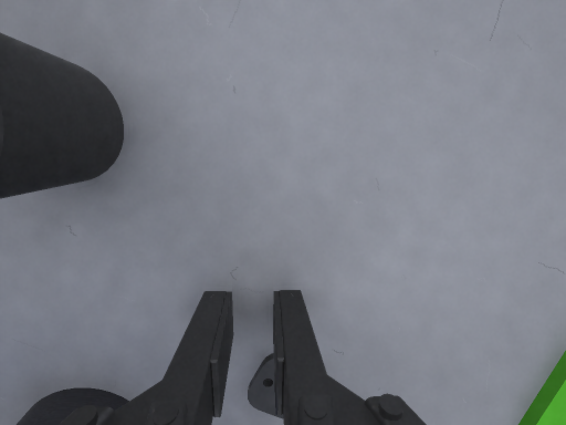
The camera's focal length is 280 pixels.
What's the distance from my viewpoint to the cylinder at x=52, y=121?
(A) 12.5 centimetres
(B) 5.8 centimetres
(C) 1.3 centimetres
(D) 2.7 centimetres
B

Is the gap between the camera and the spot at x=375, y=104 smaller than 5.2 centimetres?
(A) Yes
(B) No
B

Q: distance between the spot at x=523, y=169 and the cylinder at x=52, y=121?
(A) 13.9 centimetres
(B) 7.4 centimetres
A

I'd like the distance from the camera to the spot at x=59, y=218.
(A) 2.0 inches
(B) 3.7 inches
B

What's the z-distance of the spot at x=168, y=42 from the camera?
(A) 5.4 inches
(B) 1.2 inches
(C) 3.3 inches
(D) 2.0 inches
C

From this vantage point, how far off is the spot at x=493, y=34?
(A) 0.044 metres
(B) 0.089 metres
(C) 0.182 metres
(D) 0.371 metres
B

